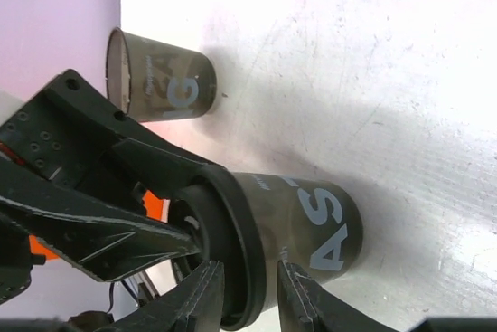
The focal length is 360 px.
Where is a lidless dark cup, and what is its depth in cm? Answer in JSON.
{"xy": [159, 80], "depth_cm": 31.0}
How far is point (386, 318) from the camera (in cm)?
21.4
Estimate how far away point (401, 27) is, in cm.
18.8
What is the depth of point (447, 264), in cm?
18.0
